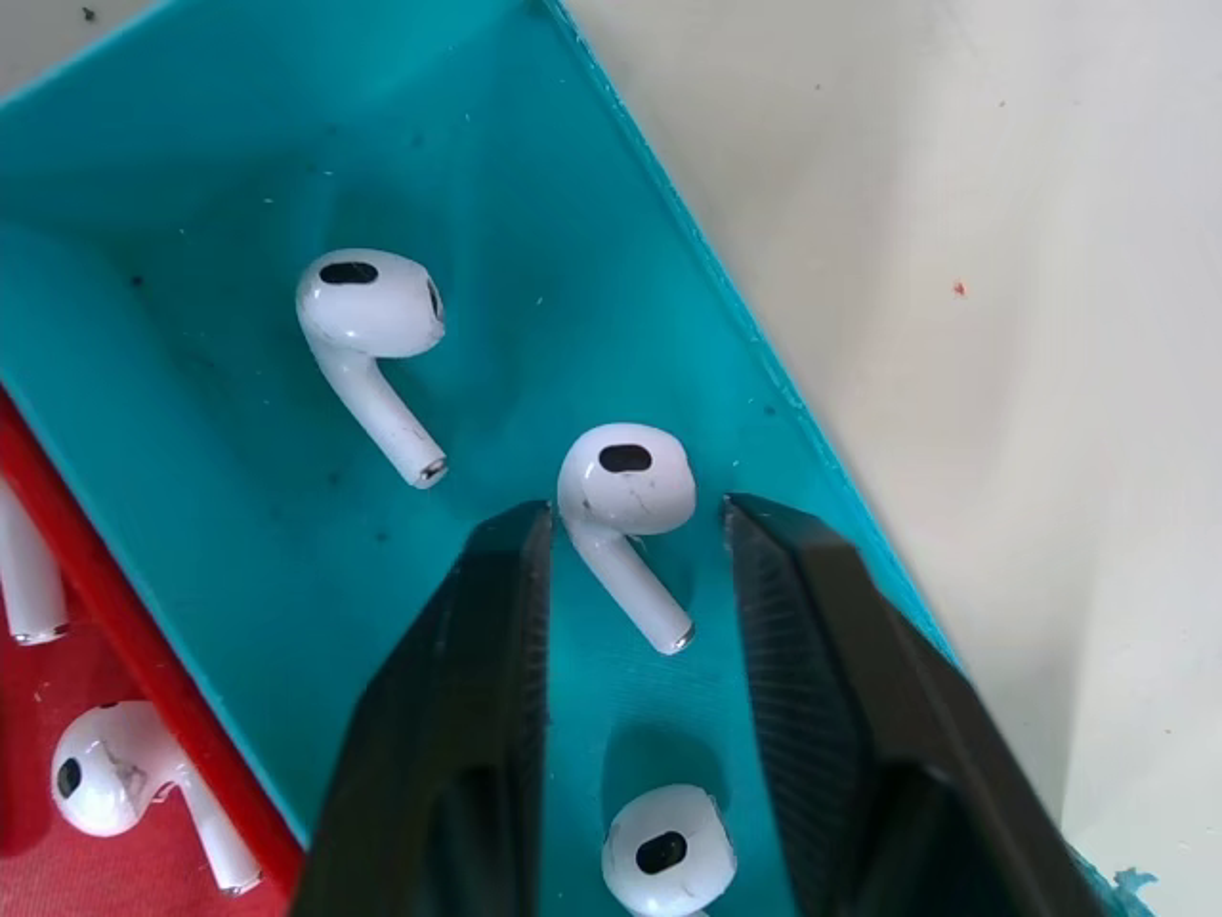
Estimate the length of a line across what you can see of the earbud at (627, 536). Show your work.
Real size: about 2.7 cm
Edges: (627, 423), (627, 614)
Size in pixels = 614 - 423 = 191 px
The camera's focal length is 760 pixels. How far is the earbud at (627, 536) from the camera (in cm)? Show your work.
Distance from the camera = focal length * real size / size in pixels = 760 * 2.7 / 191 = 10.7 cm
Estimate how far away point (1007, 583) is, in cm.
11.9
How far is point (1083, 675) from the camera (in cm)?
12.0
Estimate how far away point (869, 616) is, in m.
0.068
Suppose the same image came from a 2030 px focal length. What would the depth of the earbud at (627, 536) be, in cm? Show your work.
Distance from the camera = focal length * real size / size in pixels = 2030 * 2.7 / 191 = 28.7 cm
